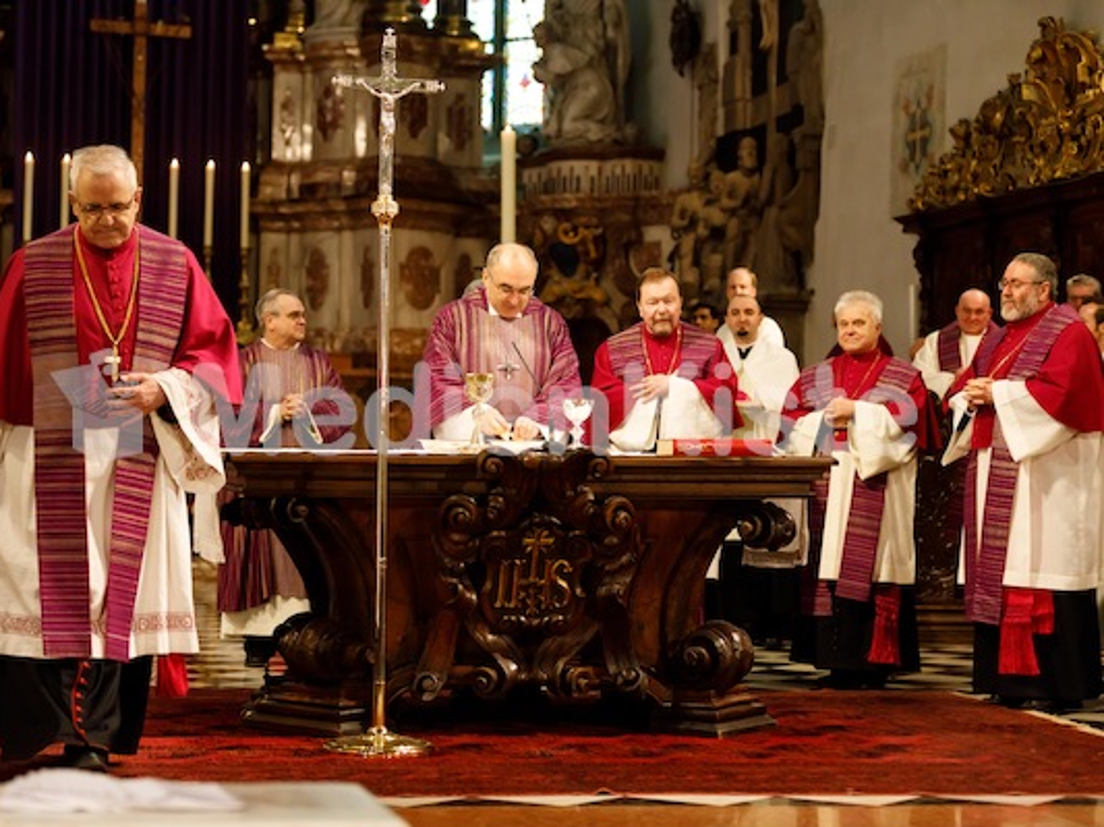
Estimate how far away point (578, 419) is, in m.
12.815
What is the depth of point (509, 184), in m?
12.213
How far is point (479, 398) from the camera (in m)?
12.619
